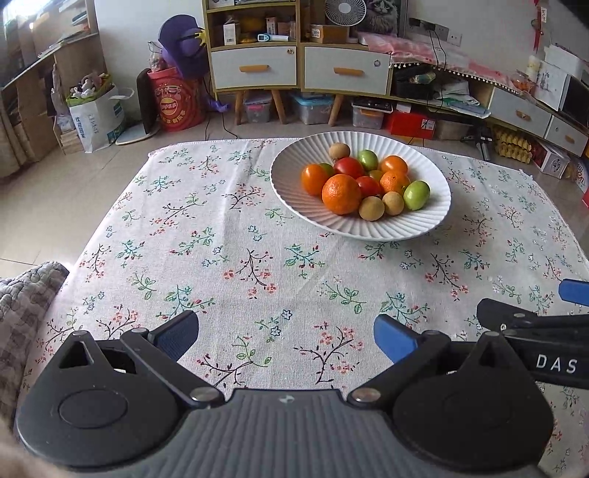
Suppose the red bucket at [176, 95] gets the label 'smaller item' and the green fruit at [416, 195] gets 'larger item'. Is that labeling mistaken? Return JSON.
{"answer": "yes"}
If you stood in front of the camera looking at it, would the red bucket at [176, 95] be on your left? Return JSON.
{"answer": "no"}
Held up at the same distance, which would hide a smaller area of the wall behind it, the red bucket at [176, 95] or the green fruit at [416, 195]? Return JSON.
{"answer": "the green fruit"}
